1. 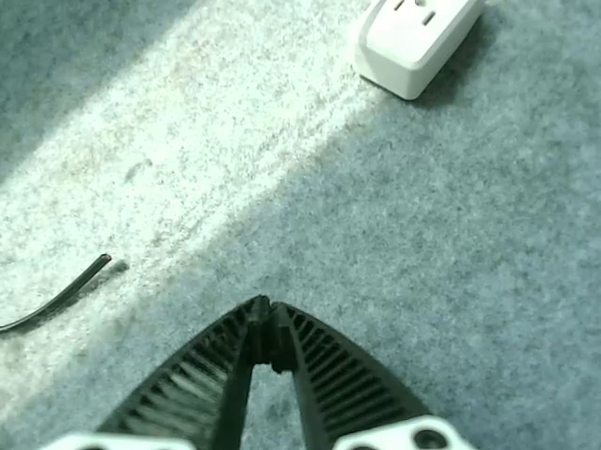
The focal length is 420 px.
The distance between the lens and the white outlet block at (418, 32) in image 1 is 143 millimetres.
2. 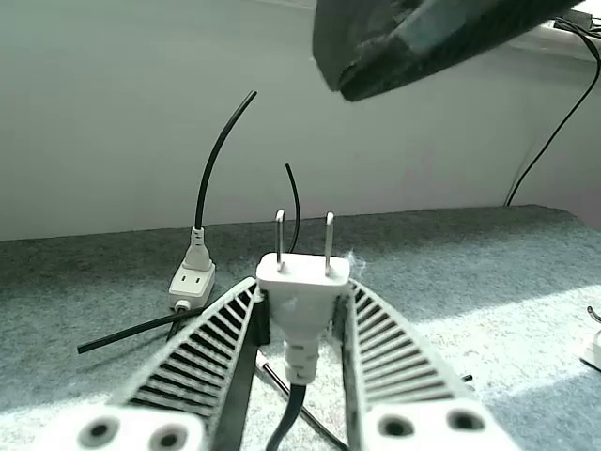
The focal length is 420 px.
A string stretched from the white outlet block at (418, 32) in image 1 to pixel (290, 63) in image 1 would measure 55 millimetres.
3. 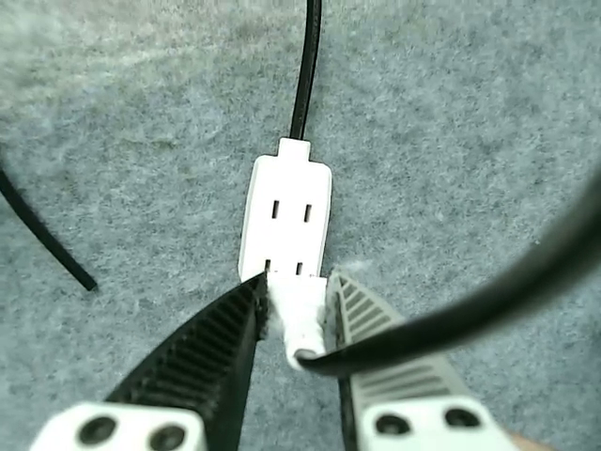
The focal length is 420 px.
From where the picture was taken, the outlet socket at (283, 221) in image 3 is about 154 millimetres away.
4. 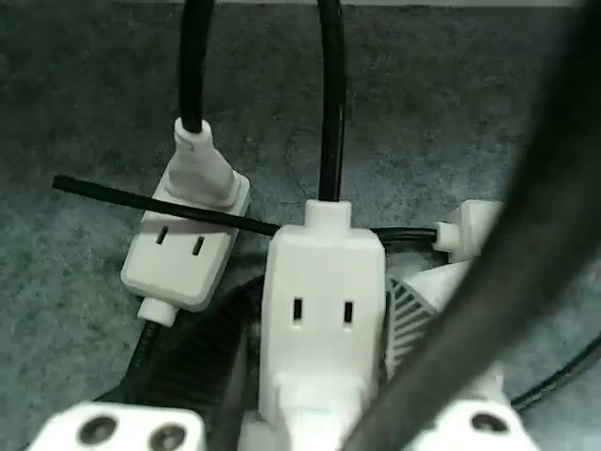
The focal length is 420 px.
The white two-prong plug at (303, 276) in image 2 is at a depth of 124 millimetres.
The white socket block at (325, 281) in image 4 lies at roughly 106 millimetres from the camera.
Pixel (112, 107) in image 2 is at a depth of 382 millimetres.
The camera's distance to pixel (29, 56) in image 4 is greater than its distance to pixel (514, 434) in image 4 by 107 millimetres.
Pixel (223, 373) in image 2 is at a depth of 91 millimetres.
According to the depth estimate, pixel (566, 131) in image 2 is 678 millimetres from the camera.
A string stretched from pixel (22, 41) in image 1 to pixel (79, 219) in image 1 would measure 105 millimetres.
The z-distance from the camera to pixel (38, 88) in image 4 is 173 millimetres.
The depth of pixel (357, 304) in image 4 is 106 millimetres.
